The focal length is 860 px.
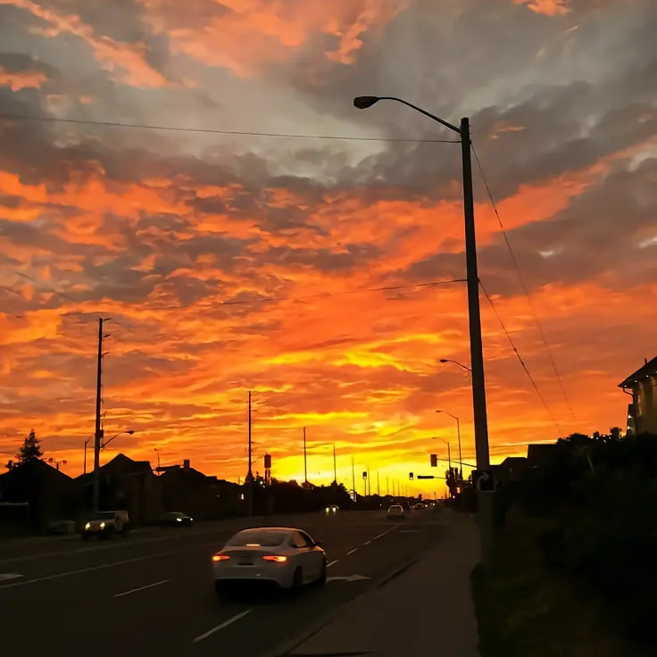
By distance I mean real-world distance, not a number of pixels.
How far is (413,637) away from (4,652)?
5630 millimetres

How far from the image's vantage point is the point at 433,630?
12.7 m

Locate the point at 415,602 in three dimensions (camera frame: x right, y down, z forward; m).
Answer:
(1.65, 5.19, 16.38)

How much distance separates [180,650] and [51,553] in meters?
26.5

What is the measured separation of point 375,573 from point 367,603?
8.01 metres

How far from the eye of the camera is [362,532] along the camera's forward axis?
2013 inches

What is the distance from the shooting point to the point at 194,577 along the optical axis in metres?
22.7

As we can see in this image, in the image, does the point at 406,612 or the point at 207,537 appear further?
the point at 207,537

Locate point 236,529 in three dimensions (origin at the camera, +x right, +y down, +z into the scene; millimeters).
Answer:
(-6159, 13420, 57531)

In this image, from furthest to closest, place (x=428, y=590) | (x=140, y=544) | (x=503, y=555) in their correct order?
(x=140, y=544)
(x=503, y=555)
(x=428, y=590)

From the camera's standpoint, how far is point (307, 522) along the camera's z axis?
227 ft

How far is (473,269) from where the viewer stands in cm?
1864

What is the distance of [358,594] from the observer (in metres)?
18.9

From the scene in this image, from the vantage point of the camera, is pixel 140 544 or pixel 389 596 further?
pixel 140 544

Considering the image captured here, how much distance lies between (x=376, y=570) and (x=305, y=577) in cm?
607

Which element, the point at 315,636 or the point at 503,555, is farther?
the point at 503,555

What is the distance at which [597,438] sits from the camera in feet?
106

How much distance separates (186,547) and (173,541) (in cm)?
701

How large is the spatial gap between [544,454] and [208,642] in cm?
2235

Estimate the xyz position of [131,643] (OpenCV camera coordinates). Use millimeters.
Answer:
(-2846, 4549, 12477)

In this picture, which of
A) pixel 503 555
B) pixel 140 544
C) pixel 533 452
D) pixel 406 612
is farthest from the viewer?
pixel 533 452

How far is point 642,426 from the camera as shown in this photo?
151 feet

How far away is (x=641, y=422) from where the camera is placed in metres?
46.3
